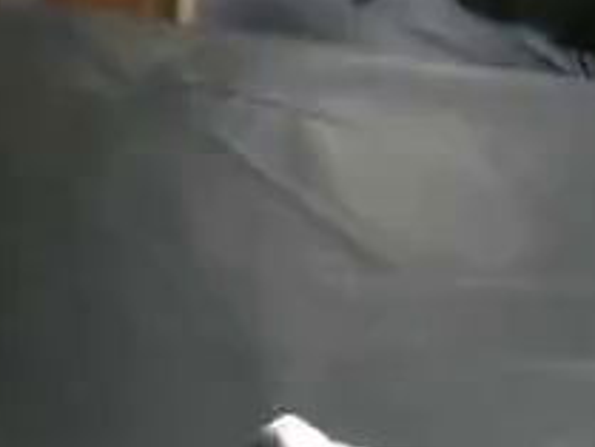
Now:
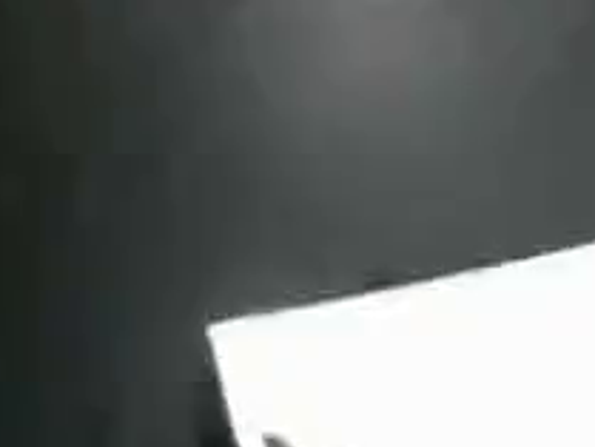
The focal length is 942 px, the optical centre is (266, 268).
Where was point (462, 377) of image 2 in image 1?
out of view
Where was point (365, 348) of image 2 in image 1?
out of view
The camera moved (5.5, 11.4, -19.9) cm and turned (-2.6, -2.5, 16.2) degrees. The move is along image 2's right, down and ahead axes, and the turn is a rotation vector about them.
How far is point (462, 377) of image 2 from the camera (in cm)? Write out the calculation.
Match in image 1: out of view, so can't triangulate
Depth ~ 27.5 cm
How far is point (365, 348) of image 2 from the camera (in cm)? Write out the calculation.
Match in image 1: out of view, so can't triangulate
Depth ~ 28.9 cm
